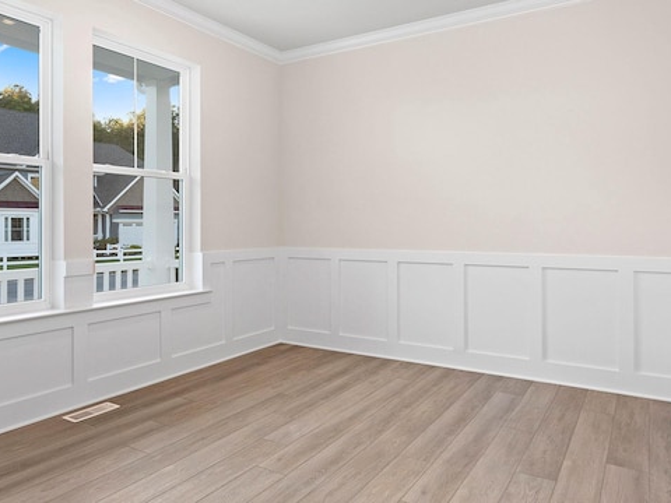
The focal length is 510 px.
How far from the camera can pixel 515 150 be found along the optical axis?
12.5 feet

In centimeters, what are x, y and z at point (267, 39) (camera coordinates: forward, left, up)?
(456, 60, 190)

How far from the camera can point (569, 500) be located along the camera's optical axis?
6.94 feet

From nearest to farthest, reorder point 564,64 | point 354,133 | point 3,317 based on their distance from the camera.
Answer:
point 3,317, point 564,64, point 354,133

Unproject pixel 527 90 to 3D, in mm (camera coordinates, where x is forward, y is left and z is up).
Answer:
(3746, -1445, 1212)

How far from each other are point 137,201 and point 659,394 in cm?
393

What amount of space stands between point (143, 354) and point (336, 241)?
6.29ft

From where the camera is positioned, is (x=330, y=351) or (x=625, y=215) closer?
(x=625, y=215)

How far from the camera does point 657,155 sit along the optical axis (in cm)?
331

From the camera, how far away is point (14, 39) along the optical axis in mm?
3038

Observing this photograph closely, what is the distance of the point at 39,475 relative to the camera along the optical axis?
7.83ft

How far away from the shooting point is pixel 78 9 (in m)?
3.25

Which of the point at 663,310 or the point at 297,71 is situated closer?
the point at 663,310

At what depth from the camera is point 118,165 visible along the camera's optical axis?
366 cm

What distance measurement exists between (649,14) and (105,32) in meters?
3.64

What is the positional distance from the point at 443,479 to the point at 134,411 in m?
1.96

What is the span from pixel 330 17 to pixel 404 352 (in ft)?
9.34

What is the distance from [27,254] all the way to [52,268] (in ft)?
0.53

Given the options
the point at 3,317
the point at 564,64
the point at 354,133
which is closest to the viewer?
the point at 3,317

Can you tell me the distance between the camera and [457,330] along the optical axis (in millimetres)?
4091

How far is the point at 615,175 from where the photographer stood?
345 cm

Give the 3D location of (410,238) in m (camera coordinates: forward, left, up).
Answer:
(4.32, -0.64, 0.11)

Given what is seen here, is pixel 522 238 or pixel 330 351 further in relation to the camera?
pixel 330 351
